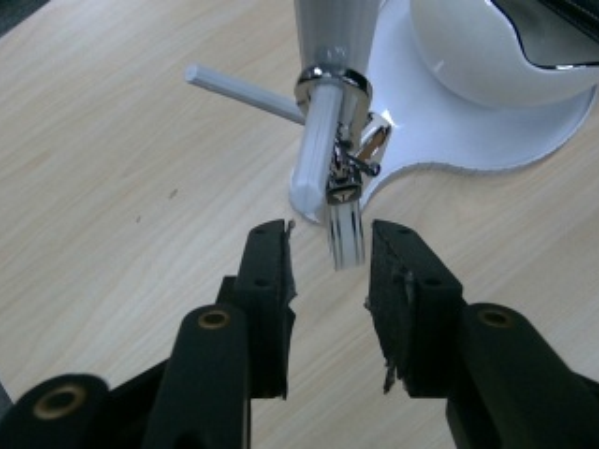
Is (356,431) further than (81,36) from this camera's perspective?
No

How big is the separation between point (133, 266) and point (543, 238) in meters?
0.304

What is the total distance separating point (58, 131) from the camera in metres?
0.334

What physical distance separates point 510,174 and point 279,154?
0.172 m

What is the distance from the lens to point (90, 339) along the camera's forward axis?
305 mm

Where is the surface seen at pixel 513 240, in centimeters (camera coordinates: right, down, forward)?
(15.4, 1.1, 29.1)

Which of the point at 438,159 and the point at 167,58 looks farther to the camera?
the point at 167,58

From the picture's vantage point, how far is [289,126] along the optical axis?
320 mm

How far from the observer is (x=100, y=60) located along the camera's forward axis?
0.341m

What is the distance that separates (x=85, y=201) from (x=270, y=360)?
0.299 meters

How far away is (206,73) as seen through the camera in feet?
0.480

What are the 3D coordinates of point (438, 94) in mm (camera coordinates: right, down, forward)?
(104, -97, 304)

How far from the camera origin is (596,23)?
241 mm

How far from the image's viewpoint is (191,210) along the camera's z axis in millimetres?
315

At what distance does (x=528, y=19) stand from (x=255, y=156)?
0.219 m

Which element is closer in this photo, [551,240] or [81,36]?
[551,240]

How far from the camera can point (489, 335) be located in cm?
6.5

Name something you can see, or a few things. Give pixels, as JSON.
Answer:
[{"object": "small clip", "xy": [341, 210]}]
